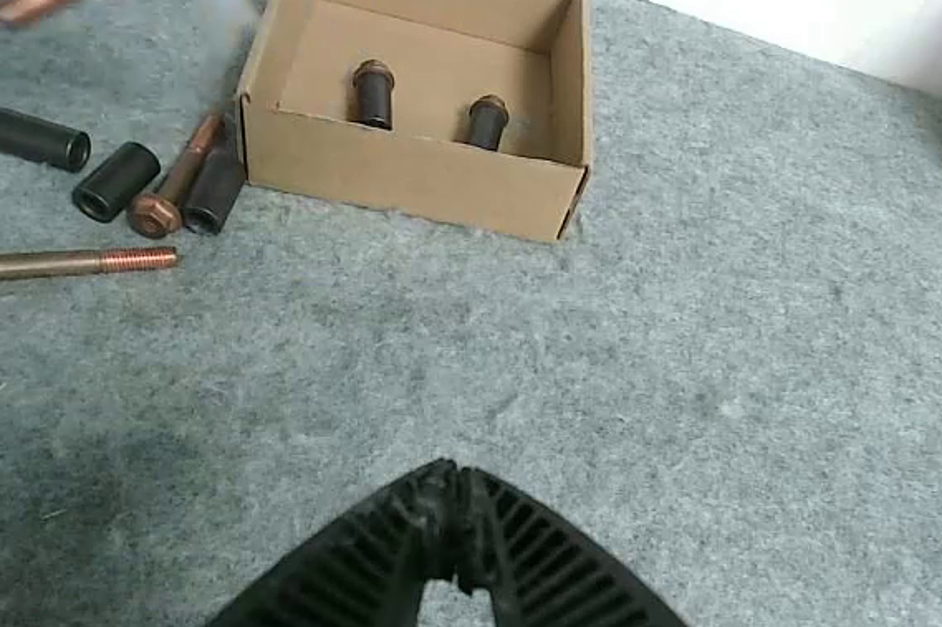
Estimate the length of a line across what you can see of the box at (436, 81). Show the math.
Real size ≈ 15.0 cm
Edge pixels: (254, 46), (590, 111)
Apparent size = √((590 - 254)² + (111 - 46)²) = 342 px
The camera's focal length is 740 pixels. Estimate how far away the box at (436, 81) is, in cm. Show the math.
Depth = focal length · real size / apparent size = 740 · 15.0 / 342 = 32.5 cm
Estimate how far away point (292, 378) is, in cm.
29.2
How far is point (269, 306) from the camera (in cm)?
30.6
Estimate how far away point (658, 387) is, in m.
0.335
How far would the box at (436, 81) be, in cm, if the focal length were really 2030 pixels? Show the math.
Depth = focal length · real size / apparent size = 2030 · 15.0 / 342 = 89.0 cm
